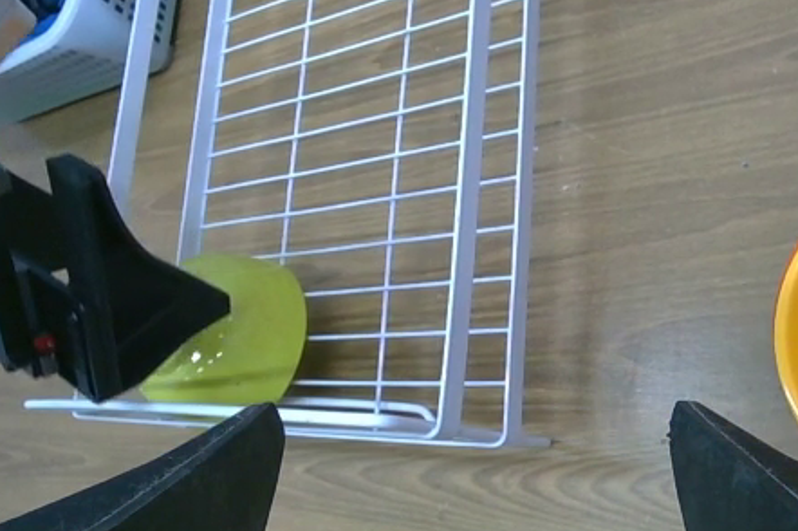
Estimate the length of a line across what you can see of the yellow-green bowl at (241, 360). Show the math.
Actual span ≈ 8.5 cm
Opposite edges: (211, 401), (258, 261)
Span in pixels = sqrt((258 - 211)^2 + (401 - 261)^2) = 148 px
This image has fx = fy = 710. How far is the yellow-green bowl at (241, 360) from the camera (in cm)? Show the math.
Depth = focal length * actual span / span in pixels = 710 * 8.5 / 148 = 40.8 cm
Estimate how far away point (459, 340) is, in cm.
29.1
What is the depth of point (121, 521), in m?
0.088
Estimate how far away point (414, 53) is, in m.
0.475
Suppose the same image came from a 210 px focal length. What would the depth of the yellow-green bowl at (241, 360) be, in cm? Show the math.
Depth = focal length * actual span / span in pixels = 210 * 8.5 / 148 = 12.1 cm
